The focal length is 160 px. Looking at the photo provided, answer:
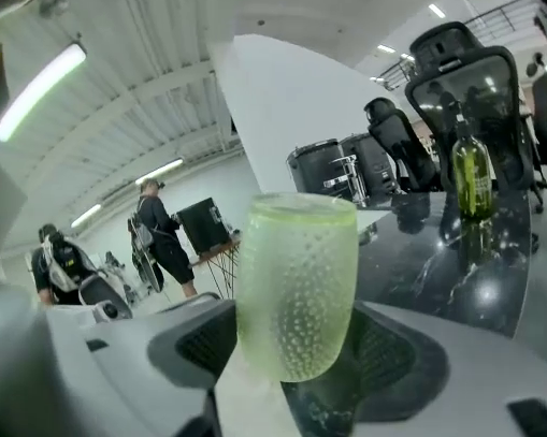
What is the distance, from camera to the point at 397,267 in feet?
0.573

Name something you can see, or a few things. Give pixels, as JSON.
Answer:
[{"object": "cup", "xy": [297, 286]}]

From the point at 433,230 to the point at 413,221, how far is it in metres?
0.065

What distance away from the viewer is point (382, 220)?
33.4cm

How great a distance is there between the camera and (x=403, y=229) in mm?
255

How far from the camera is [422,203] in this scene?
31.9 centimetres

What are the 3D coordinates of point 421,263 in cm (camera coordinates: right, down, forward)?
(19.0, 5.8, 15.6)

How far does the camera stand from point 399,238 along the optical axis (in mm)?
232

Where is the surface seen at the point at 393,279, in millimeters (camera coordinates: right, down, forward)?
(146, 75, 160)

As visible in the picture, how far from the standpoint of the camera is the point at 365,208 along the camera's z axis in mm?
467

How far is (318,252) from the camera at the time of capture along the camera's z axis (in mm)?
64

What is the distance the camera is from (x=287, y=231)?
0.212 ft
